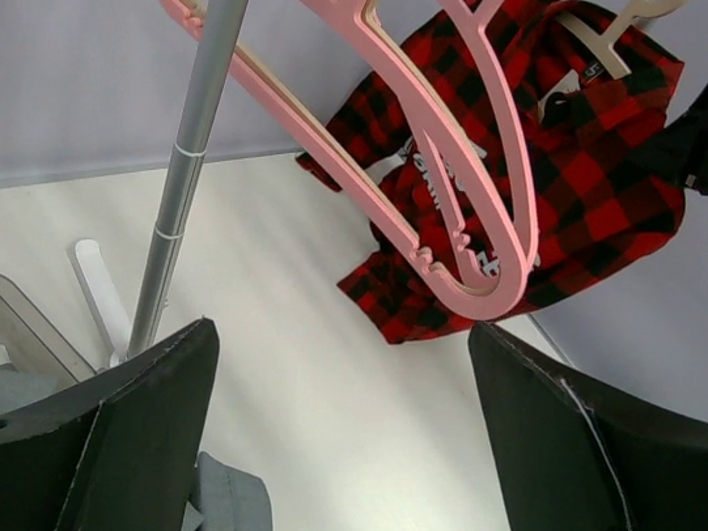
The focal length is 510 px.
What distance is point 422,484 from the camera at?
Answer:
Approximately 64.3 cm.
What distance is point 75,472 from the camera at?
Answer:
Approximately 7.2 cm.
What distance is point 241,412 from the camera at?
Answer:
Approximately 60.7 cm.
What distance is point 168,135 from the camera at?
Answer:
Approximately 77.9 cm.
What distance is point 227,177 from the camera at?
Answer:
Approximately 84.1 cm.
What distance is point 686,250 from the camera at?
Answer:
Approximately 78.0 cm.
